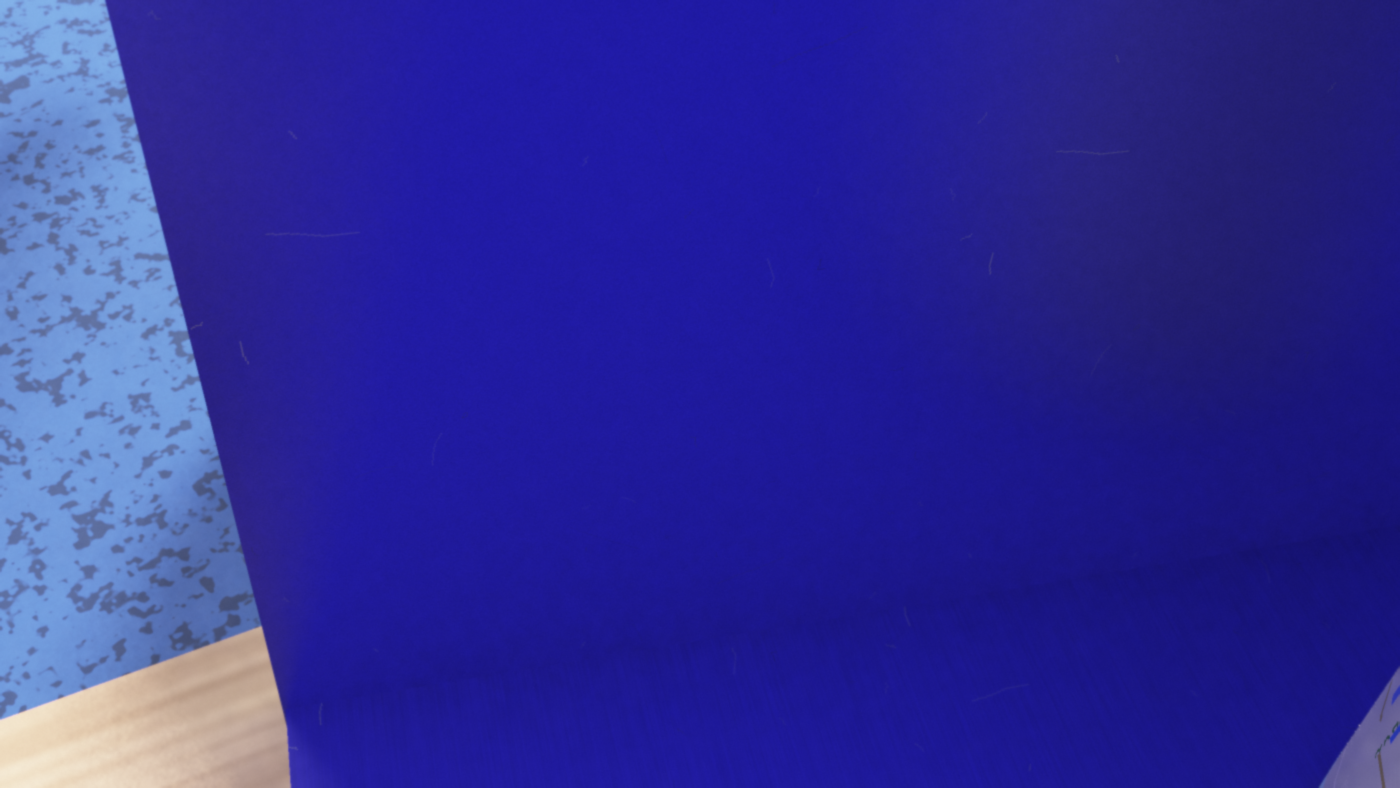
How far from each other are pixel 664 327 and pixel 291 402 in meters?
0.048

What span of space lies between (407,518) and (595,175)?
0.205ft

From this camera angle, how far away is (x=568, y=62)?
16.7 cm

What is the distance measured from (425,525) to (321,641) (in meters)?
0.029

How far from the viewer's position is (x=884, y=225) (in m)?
0.196

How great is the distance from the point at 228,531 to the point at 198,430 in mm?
26

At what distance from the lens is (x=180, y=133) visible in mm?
162

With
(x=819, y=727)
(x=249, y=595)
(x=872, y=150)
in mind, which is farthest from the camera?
(x=249, y=595)

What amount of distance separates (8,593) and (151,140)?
13.3cm

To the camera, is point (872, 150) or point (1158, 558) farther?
point (1158, 558)

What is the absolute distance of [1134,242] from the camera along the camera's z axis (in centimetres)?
20.9

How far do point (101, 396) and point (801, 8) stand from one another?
0.184 metres

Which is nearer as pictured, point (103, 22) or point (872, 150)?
point (872, 150)

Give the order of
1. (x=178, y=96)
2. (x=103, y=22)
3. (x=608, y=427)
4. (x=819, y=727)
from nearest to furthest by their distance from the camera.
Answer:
(x=178, y=96) < (x=608, y=427) < (x=819, y=727) < (x=103, y=22)

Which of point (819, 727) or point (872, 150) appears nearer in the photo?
point (872, 150)

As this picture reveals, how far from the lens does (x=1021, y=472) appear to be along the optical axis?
241mm

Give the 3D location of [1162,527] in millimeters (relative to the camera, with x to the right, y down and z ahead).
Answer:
(78, 23, 262)

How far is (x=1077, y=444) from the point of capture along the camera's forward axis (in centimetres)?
23.9

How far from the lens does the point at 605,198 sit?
0.182 meters

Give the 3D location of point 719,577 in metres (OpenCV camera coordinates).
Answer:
(0.003, 0.029, 0.242)

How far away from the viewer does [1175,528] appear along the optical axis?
263 mm

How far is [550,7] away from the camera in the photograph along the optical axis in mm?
162

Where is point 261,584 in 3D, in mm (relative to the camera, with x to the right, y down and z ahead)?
(-62, 27, 217)
